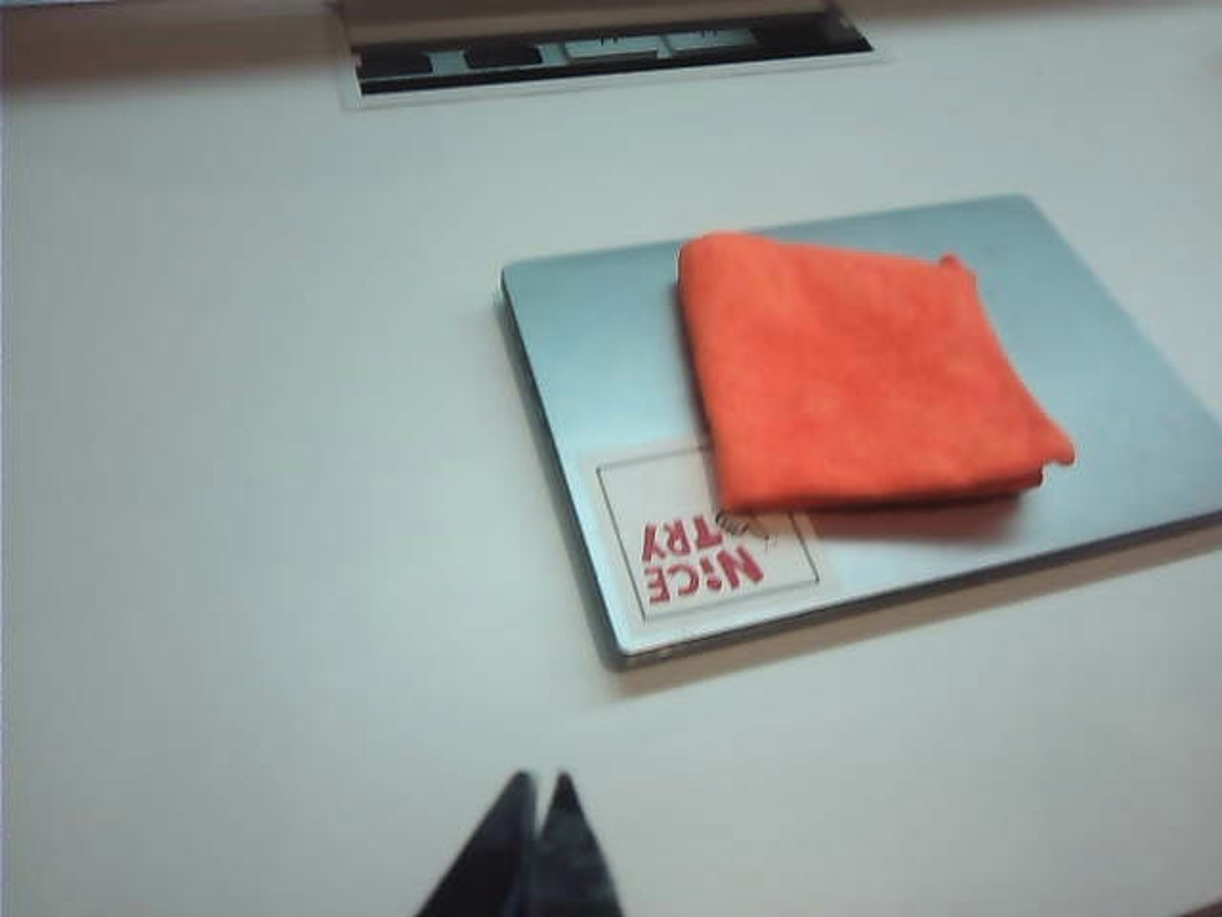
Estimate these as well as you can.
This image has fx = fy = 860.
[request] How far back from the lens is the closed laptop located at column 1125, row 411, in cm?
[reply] ~43.0 cm
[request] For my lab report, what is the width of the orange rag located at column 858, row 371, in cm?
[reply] ~15.5 cm
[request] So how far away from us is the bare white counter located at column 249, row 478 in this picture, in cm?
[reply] ~38.7 cm
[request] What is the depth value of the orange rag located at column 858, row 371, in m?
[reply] ~0.407 m
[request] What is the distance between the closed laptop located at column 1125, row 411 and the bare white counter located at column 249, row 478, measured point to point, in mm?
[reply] ~417 mm
